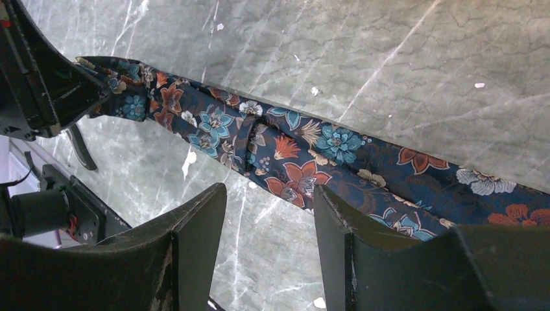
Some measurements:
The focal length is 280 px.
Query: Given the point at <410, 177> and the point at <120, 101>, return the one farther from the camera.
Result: the point at <120, 101>
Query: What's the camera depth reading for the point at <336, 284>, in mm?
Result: 88 mm
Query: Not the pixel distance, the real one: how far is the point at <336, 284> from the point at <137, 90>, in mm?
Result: 288 mm
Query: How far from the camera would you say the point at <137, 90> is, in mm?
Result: 295 mm
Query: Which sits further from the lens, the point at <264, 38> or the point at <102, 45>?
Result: the point at <102, 45>
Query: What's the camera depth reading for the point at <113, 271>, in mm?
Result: 50 mm
